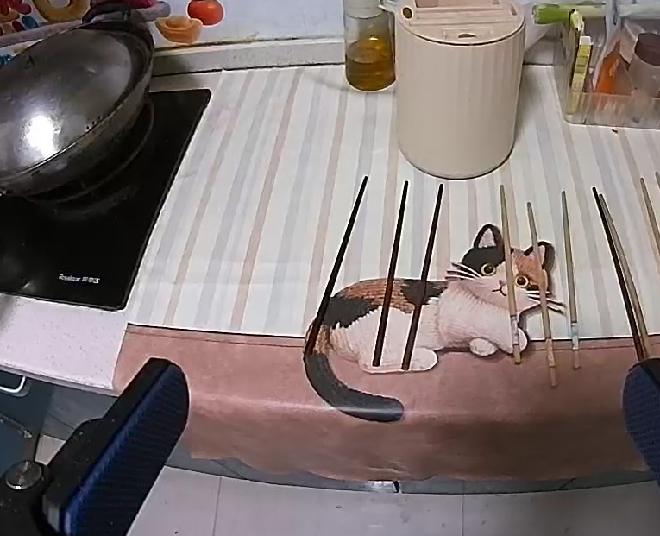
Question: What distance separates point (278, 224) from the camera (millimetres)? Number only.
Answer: 638

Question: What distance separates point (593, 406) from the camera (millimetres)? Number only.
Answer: 461

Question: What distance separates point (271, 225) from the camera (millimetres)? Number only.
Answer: 640

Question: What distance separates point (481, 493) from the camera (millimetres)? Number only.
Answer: 1114

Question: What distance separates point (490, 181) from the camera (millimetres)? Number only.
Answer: 626

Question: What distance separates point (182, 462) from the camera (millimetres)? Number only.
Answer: 1209

